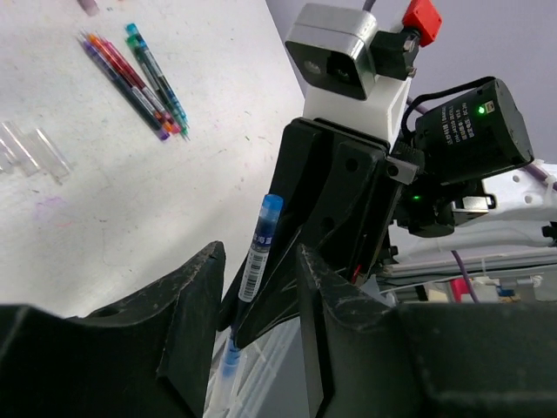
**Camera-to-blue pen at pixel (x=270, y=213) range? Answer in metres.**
About 0.171 m.

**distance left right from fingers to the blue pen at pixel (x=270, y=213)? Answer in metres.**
0.004 m right.

